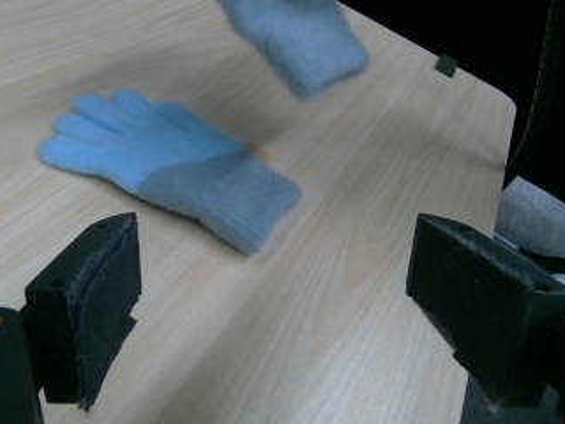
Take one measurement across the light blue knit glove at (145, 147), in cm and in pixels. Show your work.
Real span ≈ 13.3 cm
Opposite edges: (68, 113), (287, 211)
Span in pixels = sqrt((287 - 68)^2 + (211 - 113)^2) = 240 px
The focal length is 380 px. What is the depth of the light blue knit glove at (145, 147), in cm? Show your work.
Distance = focal length * real span / span in pixels = 380 * 13.3 / 240 = 21.1 cm
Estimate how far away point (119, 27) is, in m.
0.289
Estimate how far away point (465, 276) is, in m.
0.078
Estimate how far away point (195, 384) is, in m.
0.146
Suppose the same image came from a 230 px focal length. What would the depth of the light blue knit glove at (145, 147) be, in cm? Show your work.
Distance = focal length * real span / span in pixels = 230 * 13.3 / 240 = 12.7 cm
